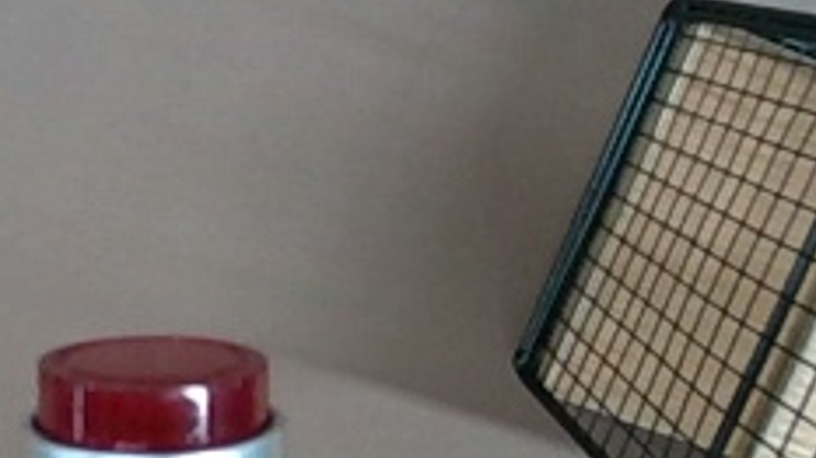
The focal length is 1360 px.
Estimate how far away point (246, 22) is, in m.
0.49
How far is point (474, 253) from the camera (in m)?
0.53
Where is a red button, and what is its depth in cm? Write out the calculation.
Location: (159, 393)
Edges: (40, 395), (267, 395)
Span in pixels = 267 - 40 = 227 px
Physical span ~ 2.2 cm
Depth = focal length * physical span / span in pixels = 1360 * 2.2 / 227 = 13.2 cm
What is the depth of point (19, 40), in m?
0.49
